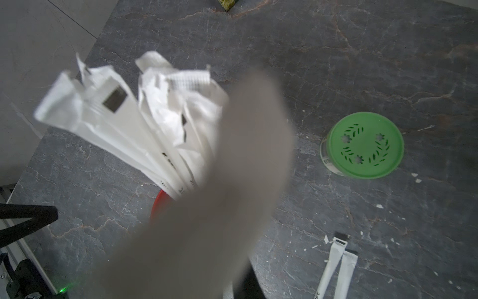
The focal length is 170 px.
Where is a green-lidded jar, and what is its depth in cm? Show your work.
Position in the image: (362, 146)
Edge pixels: (360, 178), (364, 112)
Size in pixels = sqrt((364 - 360)^2 + (178 - 112)^2) = 66 px
True size ≈ 6.7 cm
Distance from the camera = focal length * true size / size in pixels = 170 * 6.7 / 66 = 17.3 cm
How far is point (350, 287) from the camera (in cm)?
20.5
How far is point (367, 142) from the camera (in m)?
0.177
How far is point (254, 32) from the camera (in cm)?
28.0
